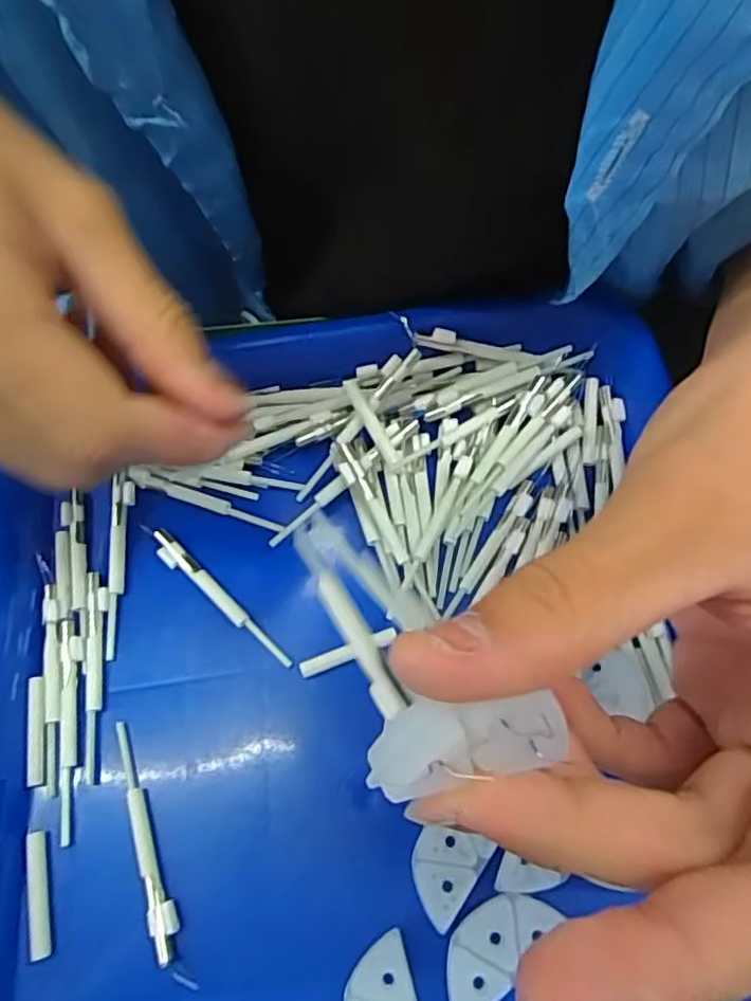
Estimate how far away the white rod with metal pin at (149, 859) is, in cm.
20.3
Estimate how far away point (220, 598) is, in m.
0.23
